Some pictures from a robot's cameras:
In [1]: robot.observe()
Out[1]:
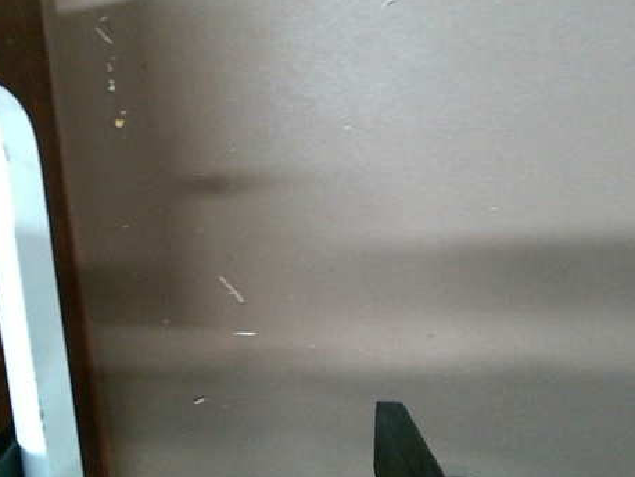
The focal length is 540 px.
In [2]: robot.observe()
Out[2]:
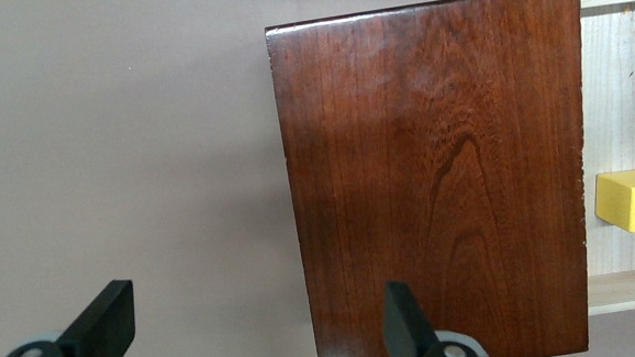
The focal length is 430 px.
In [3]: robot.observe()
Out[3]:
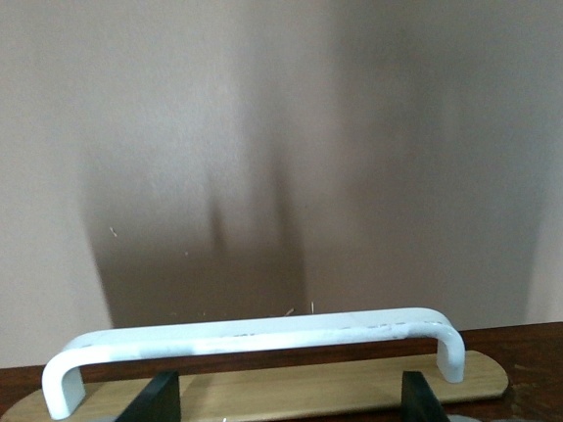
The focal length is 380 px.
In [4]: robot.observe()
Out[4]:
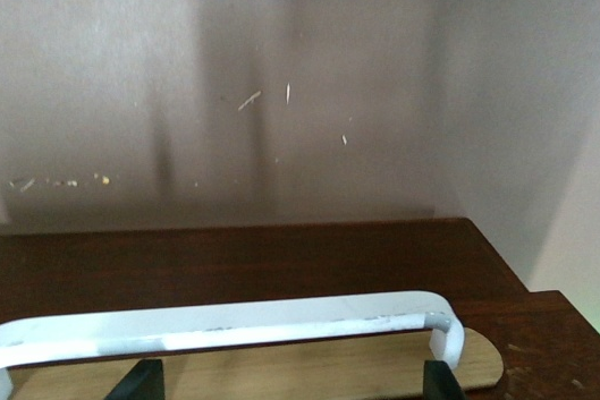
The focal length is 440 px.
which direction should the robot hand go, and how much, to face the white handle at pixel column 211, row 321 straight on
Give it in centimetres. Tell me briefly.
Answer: 2.8 centimetres to the left and 2.5 centimetres up should do it.
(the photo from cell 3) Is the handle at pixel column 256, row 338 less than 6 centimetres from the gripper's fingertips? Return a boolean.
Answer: true
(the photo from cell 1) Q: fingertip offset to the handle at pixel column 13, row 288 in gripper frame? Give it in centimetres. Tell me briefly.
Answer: Head 4.4 centimetres to the left, 4.8 centimetres up and 3.9 centimetres back.
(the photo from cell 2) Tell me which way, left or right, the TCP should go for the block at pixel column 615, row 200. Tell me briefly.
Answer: Right, as far as I can tell.
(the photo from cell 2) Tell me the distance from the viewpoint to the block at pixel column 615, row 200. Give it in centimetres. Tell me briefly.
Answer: I'd say 44.1 centimetres.
